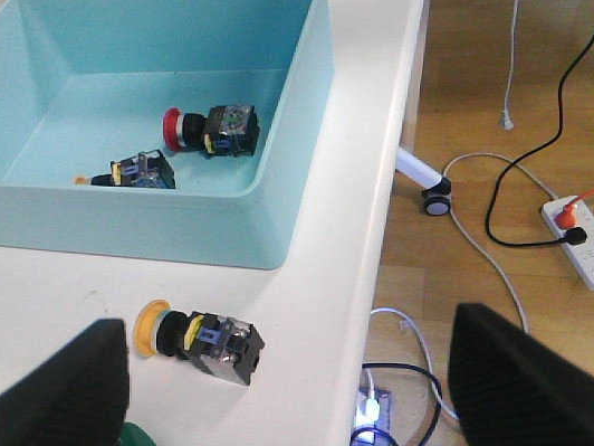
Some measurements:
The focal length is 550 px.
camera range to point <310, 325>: 36.8 cm
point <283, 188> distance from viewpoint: 36.2 cm
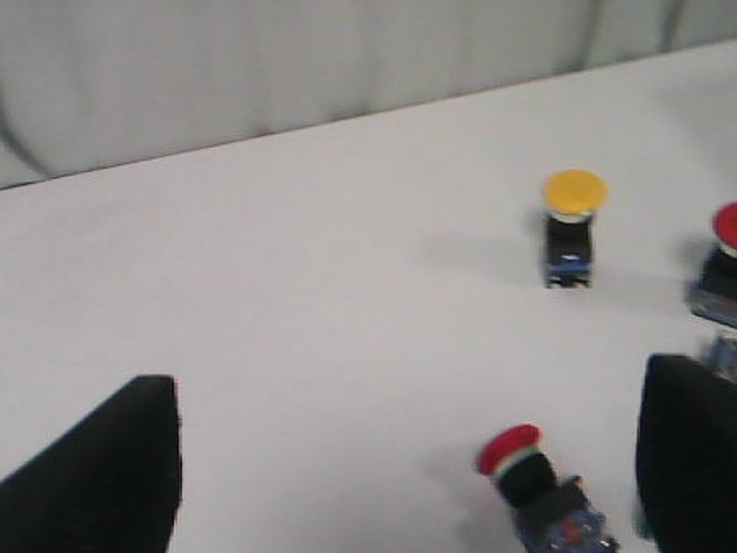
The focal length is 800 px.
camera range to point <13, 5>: 54.7 cm
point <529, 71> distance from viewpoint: 67.4 cm
